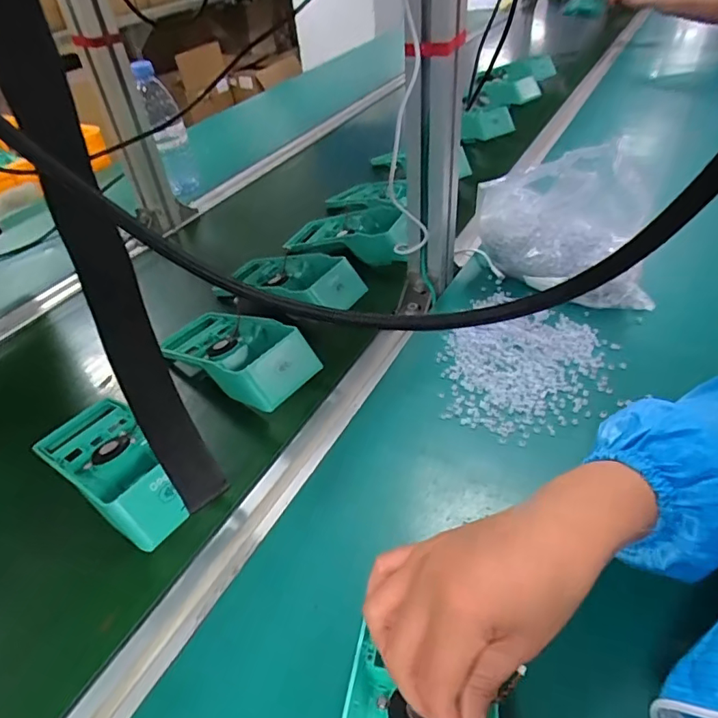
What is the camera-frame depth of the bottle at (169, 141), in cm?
85.2
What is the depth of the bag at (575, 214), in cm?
56.0
